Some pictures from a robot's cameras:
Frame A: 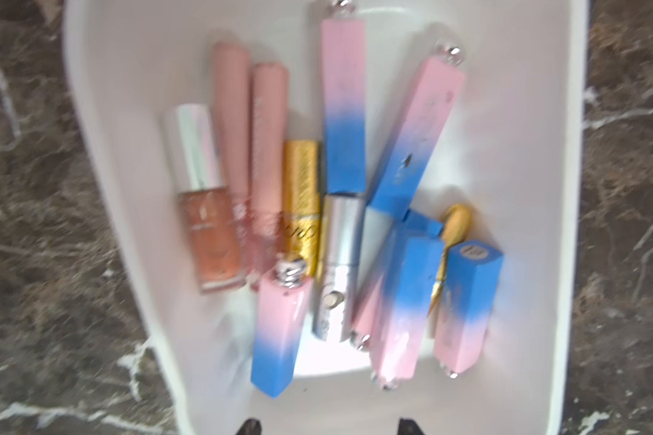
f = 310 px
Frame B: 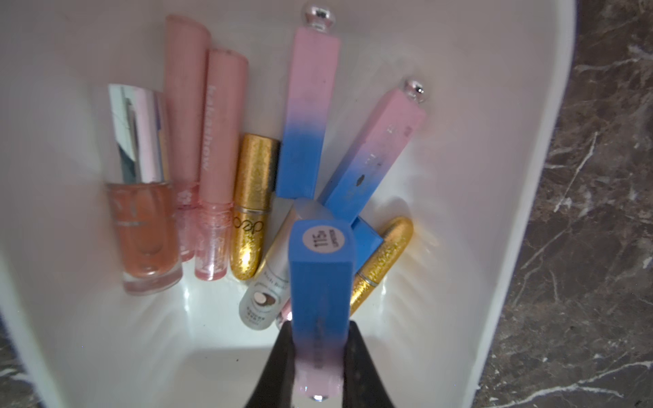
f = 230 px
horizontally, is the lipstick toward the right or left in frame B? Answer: Left.
